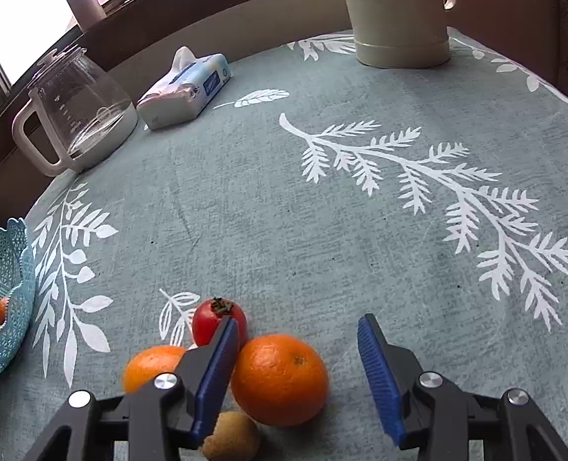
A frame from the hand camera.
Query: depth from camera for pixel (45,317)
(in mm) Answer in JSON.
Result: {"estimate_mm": 219}
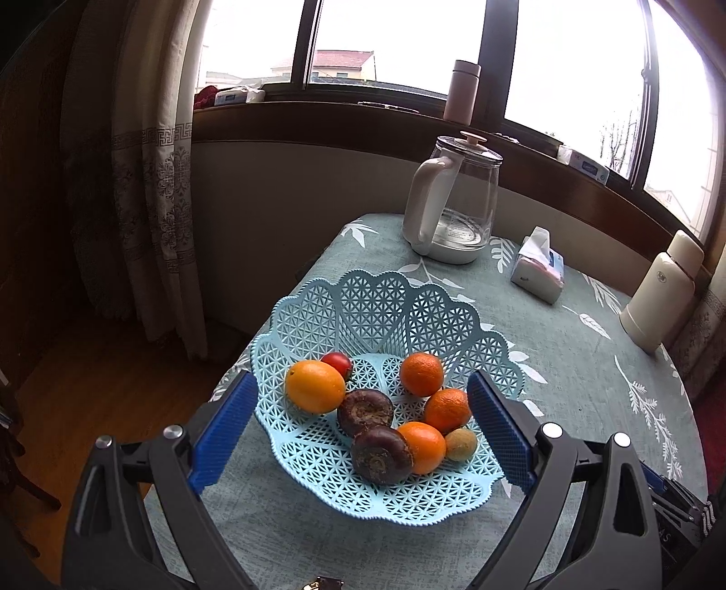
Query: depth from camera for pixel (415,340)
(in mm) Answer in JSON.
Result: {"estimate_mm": 271}
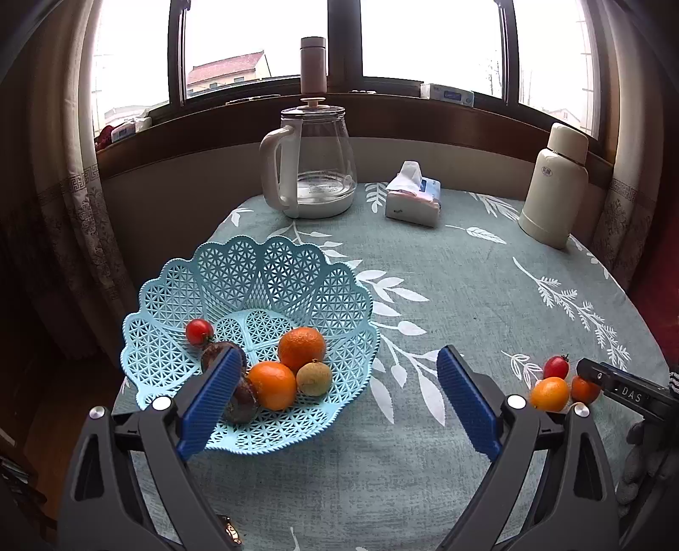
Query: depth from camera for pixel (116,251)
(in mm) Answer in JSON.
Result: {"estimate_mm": 658}
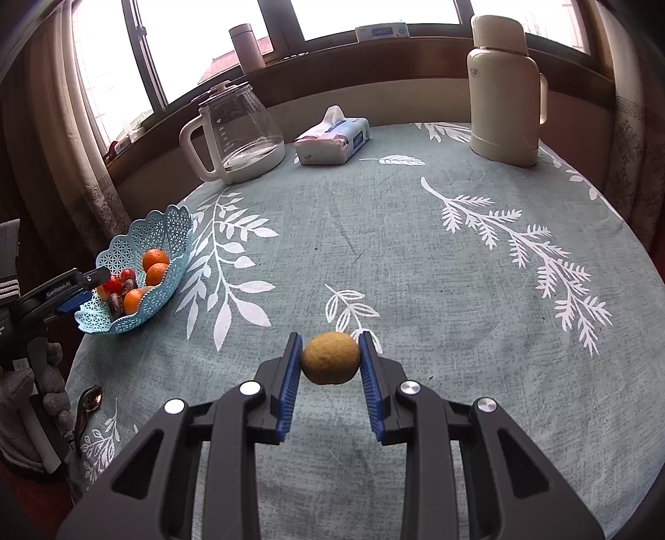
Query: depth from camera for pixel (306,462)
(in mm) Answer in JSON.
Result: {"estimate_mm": 118}
